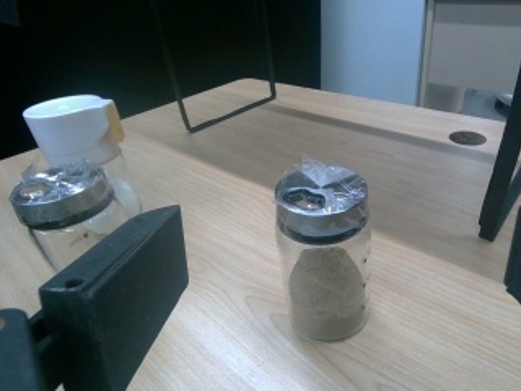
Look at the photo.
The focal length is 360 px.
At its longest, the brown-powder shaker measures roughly 5.3 inches.
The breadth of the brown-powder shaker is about 2.5 inches.
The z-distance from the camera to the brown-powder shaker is 9.1 inches.
